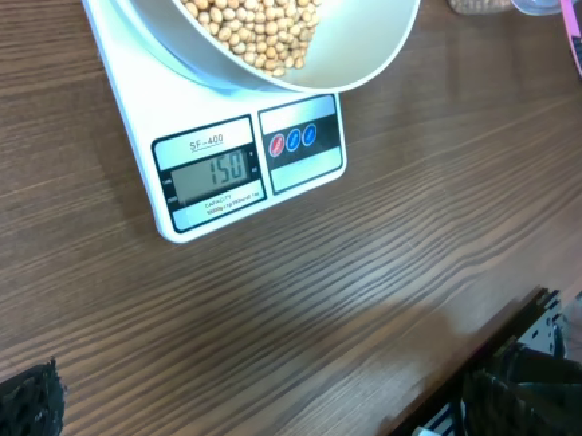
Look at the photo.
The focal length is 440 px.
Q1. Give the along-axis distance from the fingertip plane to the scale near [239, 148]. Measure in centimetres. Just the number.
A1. 19.3

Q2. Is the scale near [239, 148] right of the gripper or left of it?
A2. left

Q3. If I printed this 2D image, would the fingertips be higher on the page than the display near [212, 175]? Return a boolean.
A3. false

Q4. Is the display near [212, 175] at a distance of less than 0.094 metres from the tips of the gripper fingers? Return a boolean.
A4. false

